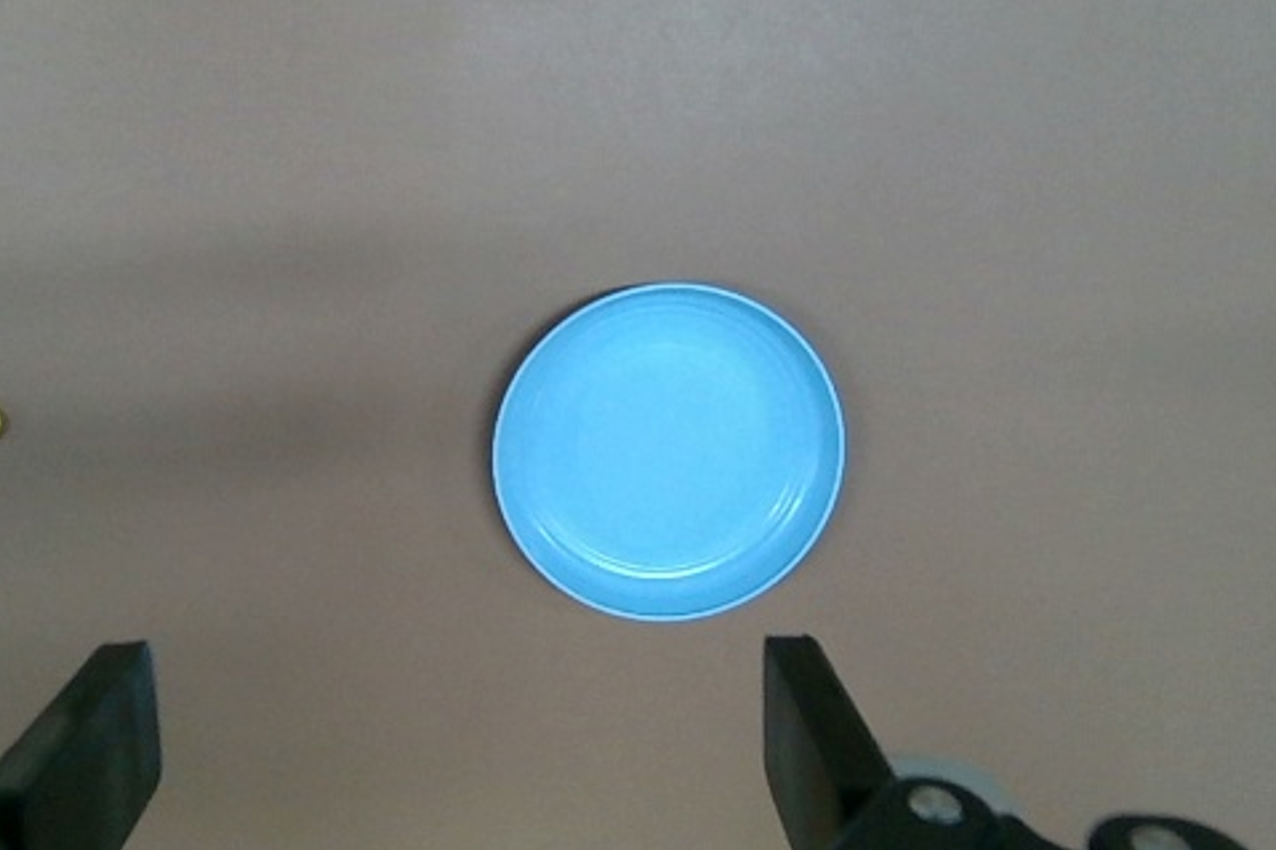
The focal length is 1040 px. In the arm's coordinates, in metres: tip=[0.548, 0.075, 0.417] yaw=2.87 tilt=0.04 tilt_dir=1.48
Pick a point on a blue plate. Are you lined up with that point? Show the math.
Blue plate: pixel (669, 427)
Spot straight below the gripper: (499, 272)
Offset right in the picture ≈ 0.096 m
Offset up in the picture ≈ -0.092 m
Picture right, in the arm's axes = (cos(yaw), sin(yaw)) = (cos(2.87), sin(2.87)) = (-0.963, 0.268)
Picture up, in the arm's axes = (-sin(yaw), cos(yaw)) = (-0.268, -0.963)
Move = offset right × picture right + offset up × picture up = 0.096 × (-0.963, 0.268) + (-0.092) × (-0.268, -0.963) = (-0.068, 0.114) m
Goal = tip + move = (0.548, 0.075) + (-0.068, 0.114) = (0.480, 0.189) m
Distance to move = √((-0.068)² + 0.114²) = 0.133 m
Lined up (within 0.02 m)? 0.133 ≥ 0.02, so no
